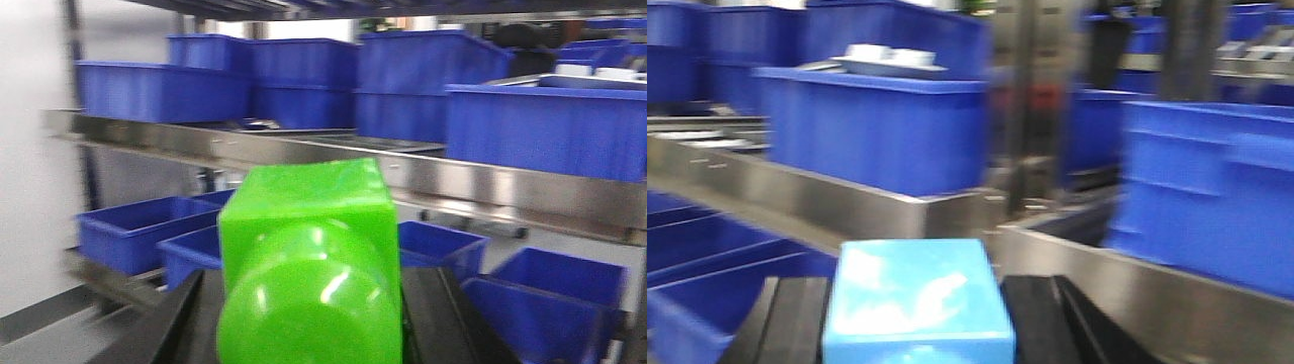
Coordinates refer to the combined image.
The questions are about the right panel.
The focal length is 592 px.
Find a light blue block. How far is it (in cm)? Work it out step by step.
Position in the image: (916, 317)
Endpoints: (822, 352), (1015, 352)
Apparent size = 1015 - 822 = 193 px
Physical size ≈ 3.1 cm
Depth = focal length · physical size / apparent size = 592 · 3.1 / 193 = 9.5 cm
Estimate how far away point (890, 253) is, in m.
0.120
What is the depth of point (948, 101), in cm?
74.7
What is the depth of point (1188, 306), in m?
0.533
